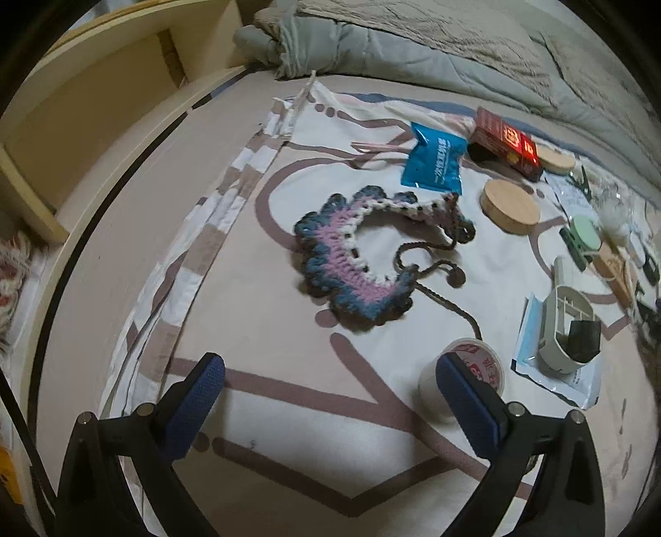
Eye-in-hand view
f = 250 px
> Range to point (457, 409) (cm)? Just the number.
8.3
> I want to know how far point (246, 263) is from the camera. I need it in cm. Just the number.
16.6
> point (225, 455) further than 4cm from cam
Yes
